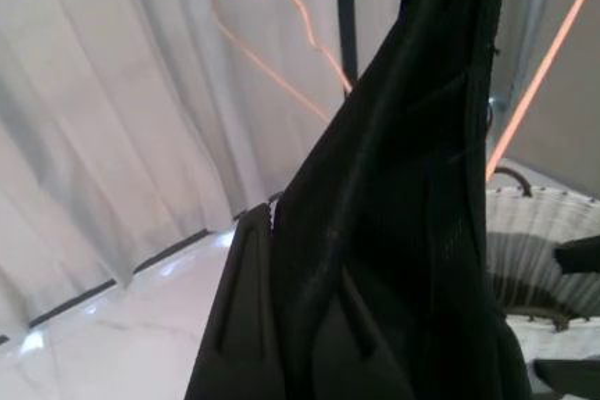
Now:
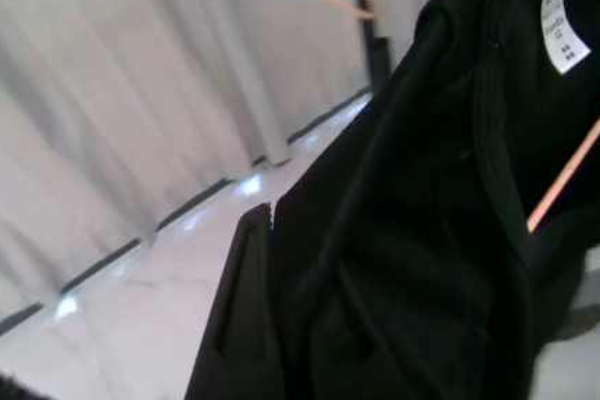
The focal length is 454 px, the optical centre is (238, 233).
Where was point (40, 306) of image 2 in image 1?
[6, 338]
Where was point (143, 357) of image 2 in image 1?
out of view
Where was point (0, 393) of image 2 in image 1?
out of view
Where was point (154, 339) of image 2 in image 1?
[119, 384]
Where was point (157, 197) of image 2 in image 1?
[138, 241]
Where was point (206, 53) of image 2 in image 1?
[200, 111]
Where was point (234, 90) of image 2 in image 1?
[223, 148]
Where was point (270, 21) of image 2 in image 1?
[263, 89]
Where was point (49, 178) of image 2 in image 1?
[33, 213]
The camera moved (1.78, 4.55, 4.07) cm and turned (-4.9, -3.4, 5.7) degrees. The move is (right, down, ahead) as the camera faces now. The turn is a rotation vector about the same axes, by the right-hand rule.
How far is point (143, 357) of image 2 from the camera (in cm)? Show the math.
Same point in image 1: out of view, so can't triangulate
Depth by eye: about 132.7 cm
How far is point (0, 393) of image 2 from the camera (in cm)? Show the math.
Same point in image 1: out of view, so can't triangulate
Depth by eye: about 63.9 cm
